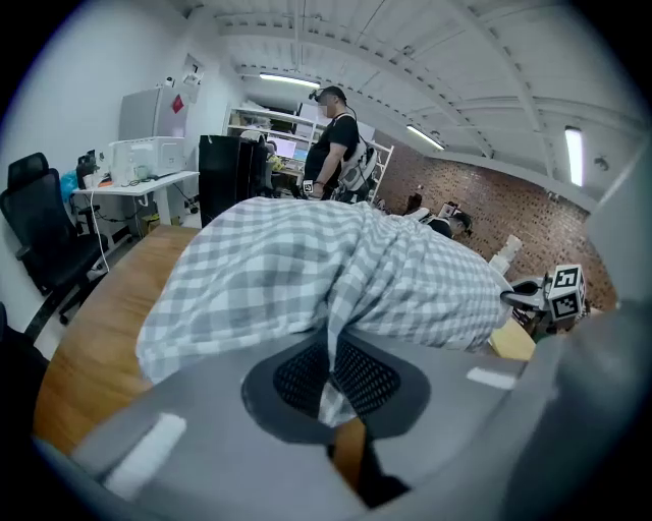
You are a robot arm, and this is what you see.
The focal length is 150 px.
| measured depth of the spot at pixel x=219, y=130 | 2.16m |
| the spot at pixel x=288, y=178 z distance from camera | 3.43m |
| the spot at pixel x=249, y=135 distance from viewpoint | 1.47m |
| straight-line distance the spot at pixel x=207, y=214 to the spot at pixel x=219, y=130 | 2.58m |
| camera depth of the spot at pixel x=252, y=119 | 2.78m |
| true distance the spot at pixel x=249, y=135 to the spot at pixel x=288, y=178 | 2.00m |
| distance the spot at pixel x=252, y=119 to the spot at pixel x=288, y=147 | 1.61m |
